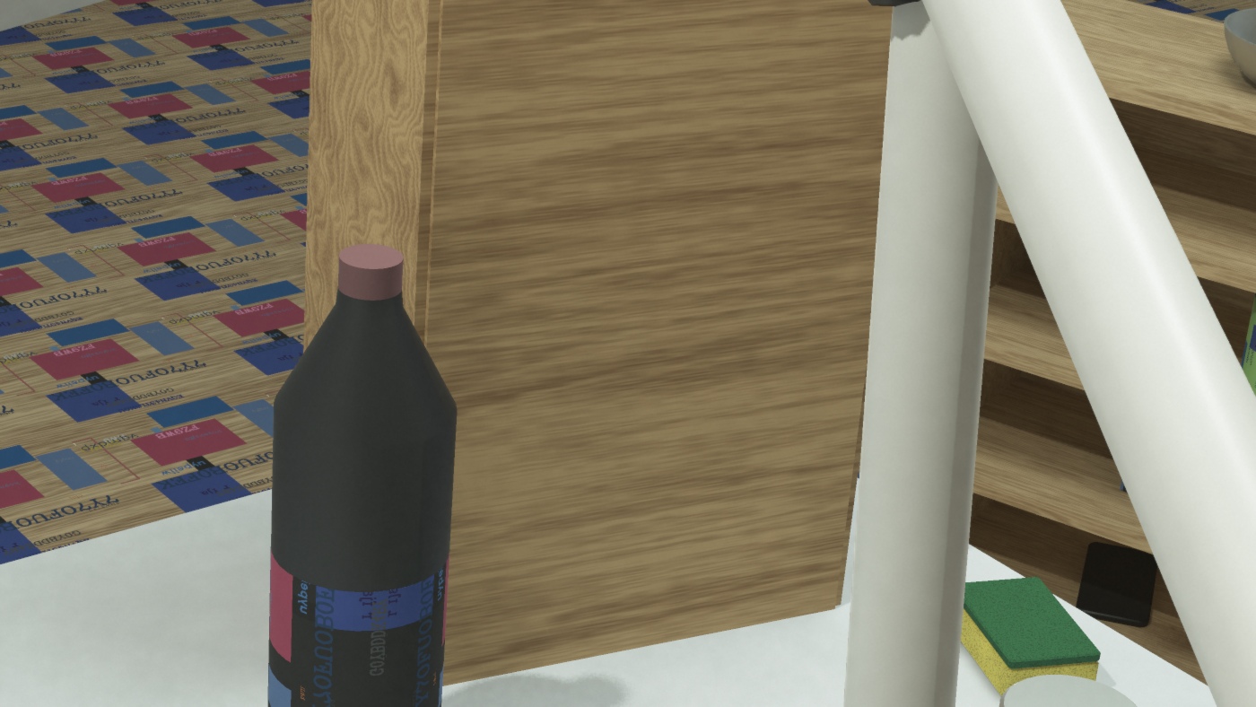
Which lies at a shorter distance from the camera: the bottle at pixel (361,504) or the sponge at pixel (1023,632)? Return JSON.
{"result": "bottle"}
How far from the sponge at pixel (1023,632) is the bottle at pixel (361,504), in meters? A rough figure will do. Return JSON.
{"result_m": 0.5}
Can you measure the spot at pixel (71,246) to the spot at pixel (1175,358), in meters? A rough figure will do. Return JSON.
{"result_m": 3.2}
Depth-wise, the spot at pixel (297,242) or the spot at pixel (692,197): which comes first? Return JSON.
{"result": "spot at pixel (692,197)"}
Estimate the distance that separates the spot at pixel (527,510) and the spot at pixel (242,451). Measure in meters. A rough figure will do. Return JSON.
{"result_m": 1.9}
What is the direct line distance between the spot at pixel (297,242) and the spot at pixel (304,60), in meters? A rough figure will do. Return JSON.
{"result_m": 0.9}
For this image, determine the depth of the spot at pixel (1175,358). Measure in meters. A rough figure will do. Return JSON.
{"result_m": 0.7}
